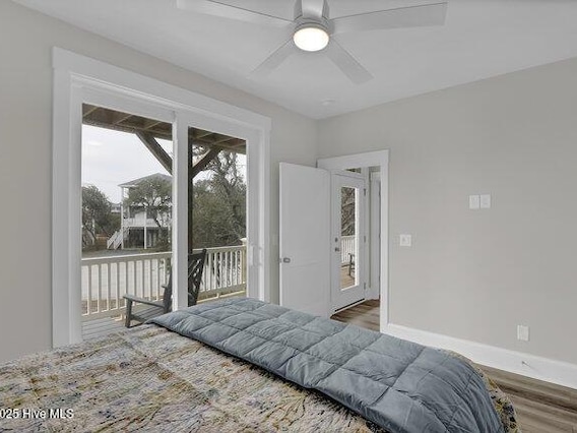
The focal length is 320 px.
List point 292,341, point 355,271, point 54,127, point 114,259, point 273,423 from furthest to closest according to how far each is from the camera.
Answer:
point 355,271, point 114,259, point 54,127, point 292,341, point 273,423

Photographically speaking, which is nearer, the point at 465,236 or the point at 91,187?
the point at 91,187

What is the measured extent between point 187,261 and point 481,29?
9.35 feet

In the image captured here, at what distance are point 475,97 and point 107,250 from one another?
3.46m

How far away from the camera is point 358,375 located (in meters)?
1.15

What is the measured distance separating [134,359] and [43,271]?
3.89 ft

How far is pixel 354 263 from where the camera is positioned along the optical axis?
4.98 meters

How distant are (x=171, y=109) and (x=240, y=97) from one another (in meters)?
0.74

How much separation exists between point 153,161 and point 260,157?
3.74 feet

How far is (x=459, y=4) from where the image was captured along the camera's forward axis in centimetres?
186

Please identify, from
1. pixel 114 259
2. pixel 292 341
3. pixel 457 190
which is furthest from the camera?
pixel 457 190

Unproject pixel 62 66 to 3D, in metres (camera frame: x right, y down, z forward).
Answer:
(-1.46, -0.97, 2.14)

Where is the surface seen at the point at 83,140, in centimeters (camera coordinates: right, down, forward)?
(-147, -55, 238)

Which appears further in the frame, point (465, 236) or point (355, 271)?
point (355, 271)

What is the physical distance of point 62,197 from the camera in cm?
217

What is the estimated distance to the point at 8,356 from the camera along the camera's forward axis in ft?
6.47

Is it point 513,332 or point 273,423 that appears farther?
point 513,332

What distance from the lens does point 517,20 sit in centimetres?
201

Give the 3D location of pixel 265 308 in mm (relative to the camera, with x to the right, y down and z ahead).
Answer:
(-138, 567, 1986)

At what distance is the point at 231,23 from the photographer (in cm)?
212

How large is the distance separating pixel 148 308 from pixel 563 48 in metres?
3.91

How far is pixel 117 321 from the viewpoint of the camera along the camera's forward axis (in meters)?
2.69

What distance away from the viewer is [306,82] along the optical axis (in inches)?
120
